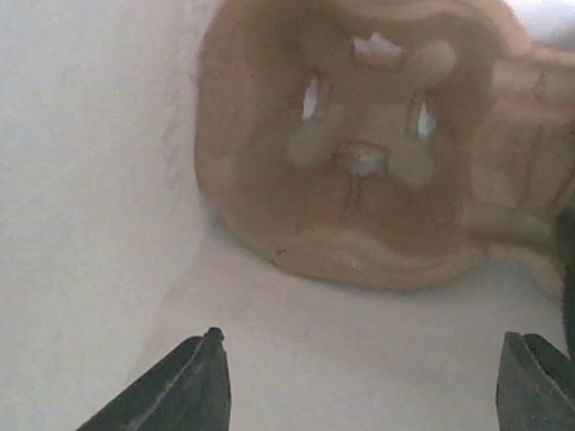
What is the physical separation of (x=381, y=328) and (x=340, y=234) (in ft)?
0.123

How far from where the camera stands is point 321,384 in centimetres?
22.5

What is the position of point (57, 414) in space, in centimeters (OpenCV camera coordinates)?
(-8.0, 6.9, 23.1)

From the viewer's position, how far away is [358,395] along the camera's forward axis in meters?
0.223

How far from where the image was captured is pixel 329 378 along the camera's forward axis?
226 mm

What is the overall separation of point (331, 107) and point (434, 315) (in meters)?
0.091

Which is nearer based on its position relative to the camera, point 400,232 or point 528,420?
point 528,420

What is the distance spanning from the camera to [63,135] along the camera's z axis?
25.7 centimetres

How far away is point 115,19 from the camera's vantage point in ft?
0.880

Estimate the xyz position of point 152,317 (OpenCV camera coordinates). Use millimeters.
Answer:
(-49, 37, 236)

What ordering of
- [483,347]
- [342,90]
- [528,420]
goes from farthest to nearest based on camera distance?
1. [342,90]
2. [483,347]
3. [528,420]

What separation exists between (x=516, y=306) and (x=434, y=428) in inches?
2.08

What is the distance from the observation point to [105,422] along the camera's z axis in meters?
0.070

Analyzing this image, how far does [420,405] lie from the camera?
0.724ft

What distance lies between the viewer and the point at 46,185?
252 millimetres

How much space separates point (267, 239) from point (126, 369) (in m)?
0.068

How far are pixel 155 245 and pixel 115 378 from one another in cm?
4.9

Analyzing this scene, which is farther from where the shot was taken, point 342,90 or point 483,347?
point 342,90

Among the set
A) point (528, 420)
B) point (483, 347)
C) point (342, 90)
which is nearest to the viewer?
point (528, 420)

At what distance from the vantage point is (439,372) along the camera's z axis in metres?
0.223

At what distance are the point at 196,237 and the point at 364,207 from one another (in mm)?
65

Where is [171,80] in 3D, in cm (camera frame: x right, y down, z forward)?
(-4.8, -5.7, 25.9)

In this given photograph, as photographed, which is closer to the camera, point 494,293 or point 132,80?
point 494,293
